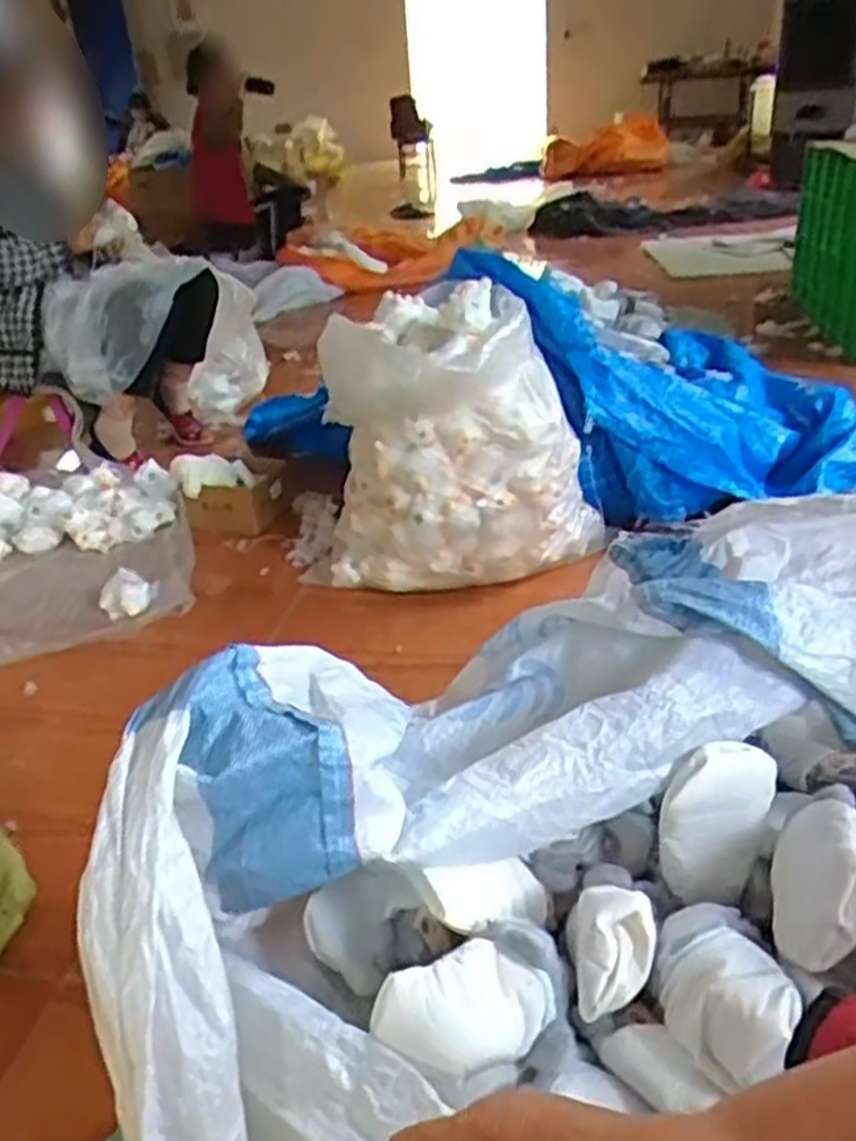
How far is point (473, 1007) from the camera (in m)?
0.673
